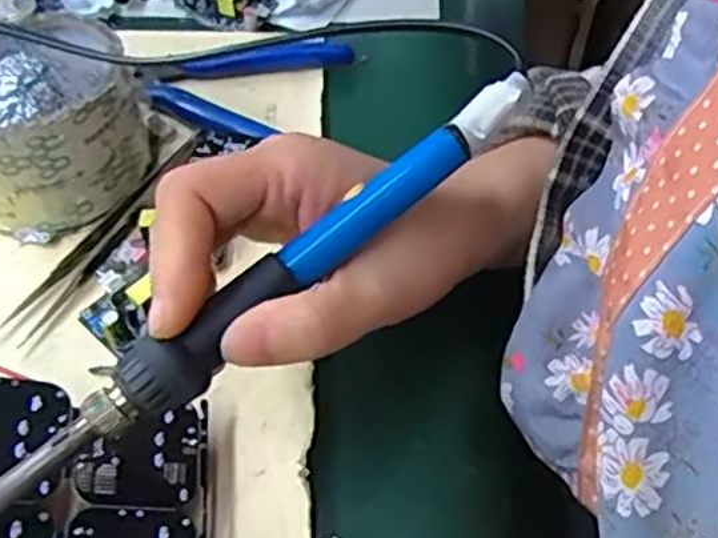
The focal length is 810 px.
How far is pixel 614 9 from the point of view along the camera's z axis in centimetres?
113.3

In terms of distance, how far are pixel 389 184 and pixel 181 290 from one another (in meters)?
0.067

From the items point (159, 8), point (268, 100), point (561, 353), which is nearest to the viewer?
point (561, 353)

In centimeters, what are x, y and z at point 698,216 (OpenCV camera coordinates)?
(8.5, -1.3, 19.7)

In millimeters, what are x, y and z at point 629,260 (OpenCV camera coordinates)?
(74, -2, 216)

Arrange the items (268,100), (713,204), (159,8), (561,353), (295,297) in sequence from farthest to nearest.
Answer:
(159,8), (268,100), (561,353), (295,297), (713,204)

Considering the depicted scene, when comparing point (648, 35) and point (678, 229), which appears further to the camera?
point (648, 35)

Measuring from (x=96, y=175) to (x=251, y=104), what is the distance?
9.1 centimetres

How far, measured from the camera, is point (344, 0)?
45.5 centimetres

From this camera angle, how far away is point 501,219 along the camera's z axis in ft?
0.937

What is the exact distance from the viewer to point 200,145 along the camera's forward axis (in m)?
0.365

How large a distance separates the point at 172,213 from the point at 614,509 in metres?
0.146

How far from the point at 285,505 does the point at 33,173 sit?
0.530ft

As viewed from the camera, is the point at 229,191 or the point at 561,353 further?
the point at 561,353

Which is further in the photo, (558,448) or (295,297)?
(558,448)

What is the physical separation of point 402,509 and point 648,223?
0.413 ft

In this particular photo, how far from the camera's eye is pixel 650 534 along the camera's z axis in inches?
8.67

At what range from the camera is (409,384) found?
300mm

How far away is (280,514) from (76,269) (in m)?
0.135

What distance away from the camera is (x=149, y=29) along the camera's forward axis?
442 mm

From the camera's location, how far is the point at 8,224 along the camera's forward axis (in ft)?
1.132

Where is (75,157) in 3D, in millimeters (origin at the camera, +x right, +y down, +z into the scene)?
(-110, -43, 329)

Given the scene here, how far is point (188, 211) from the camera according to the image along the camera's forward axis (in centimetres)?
22.6
